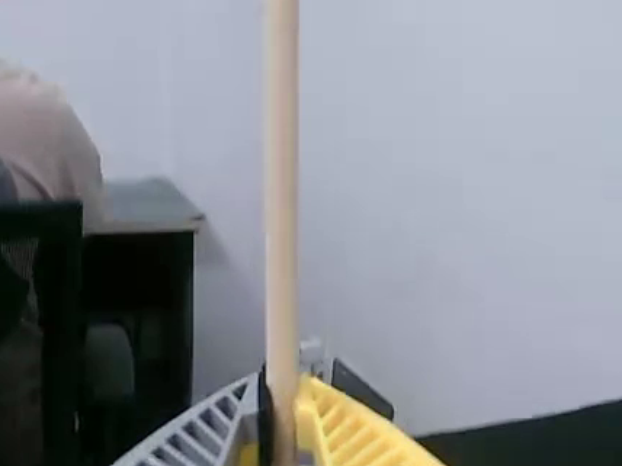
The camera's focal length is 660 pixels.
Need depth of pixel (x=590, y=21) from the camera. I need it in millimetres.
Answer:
789
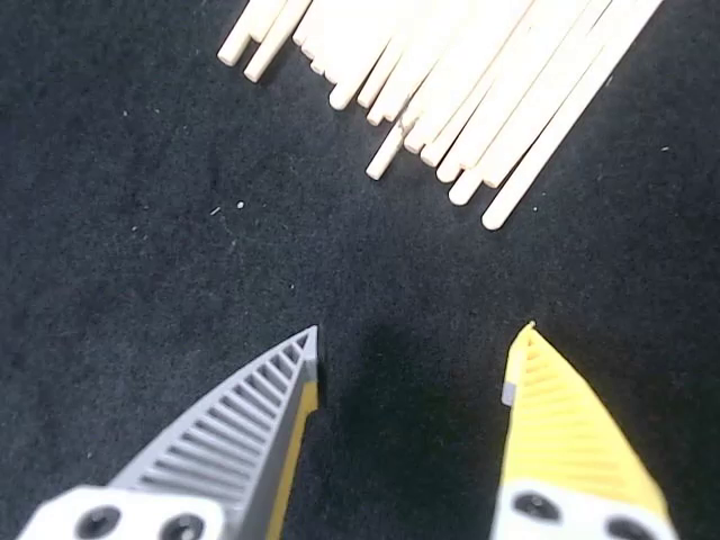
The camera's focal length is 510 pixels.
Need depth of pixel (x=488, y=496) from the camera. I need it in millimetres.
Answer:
134
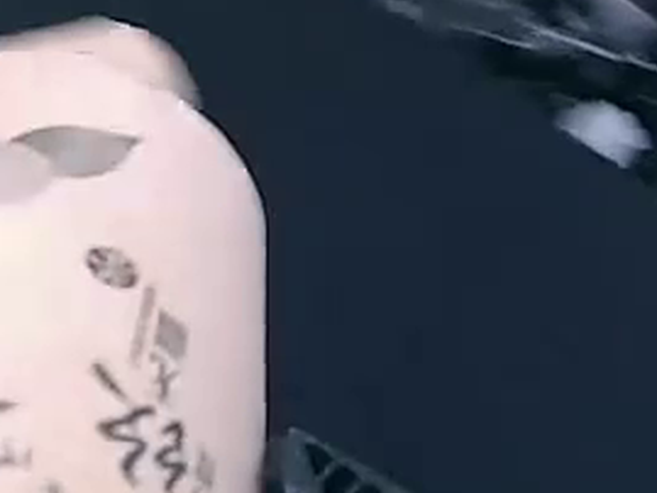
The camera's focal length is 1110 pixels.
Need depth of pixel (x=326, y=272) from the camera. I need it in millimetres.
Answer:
445
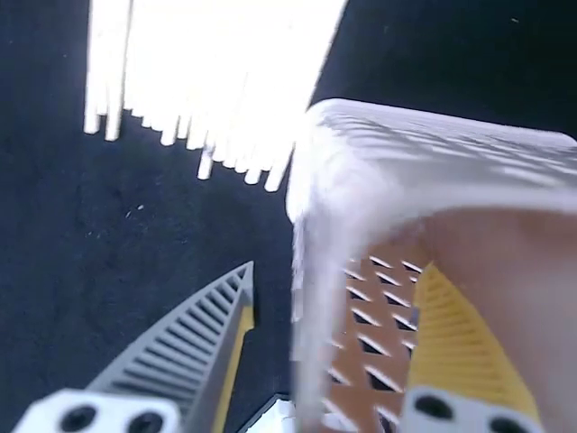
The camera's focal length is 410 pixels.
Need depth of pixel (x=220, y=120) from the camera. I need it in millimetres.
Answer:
201
